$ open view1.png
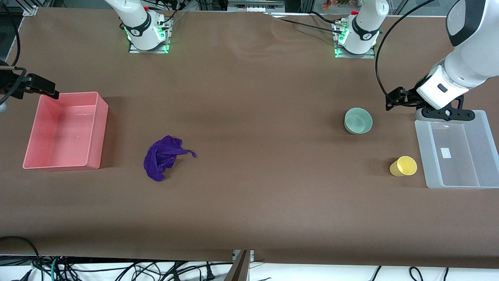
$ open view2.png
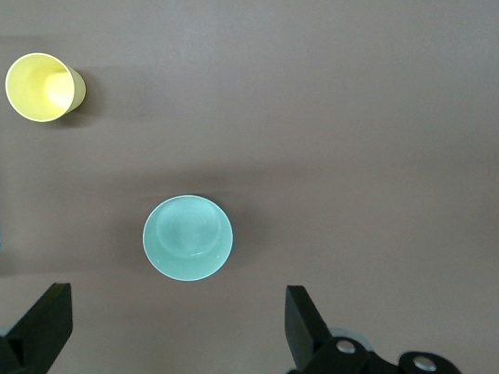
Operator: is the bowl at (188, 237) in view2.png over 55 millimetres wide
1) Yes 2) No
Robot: 1) Yes
